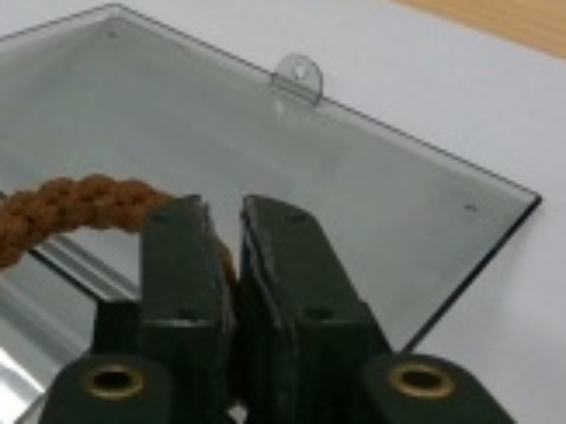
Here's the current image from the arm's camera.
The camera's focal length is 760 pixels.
Is the camera more than 0.15 m away from point (95, 74)? (yes/no) yes
What depth would a depth sensor at the camera report for point (276, 318)? 0.082 m
Could you figure out which of point (119, 408) and point (348, 130) is farther away? point (348, 130)
How far does point (463, 137) lie from the point of view of this shot? 0.265 m
What's the straight distance from point (276, 318) over to point (95, 74)? 0.224 m
Please report the distance between the lens and point (470, 137). 0.265 m
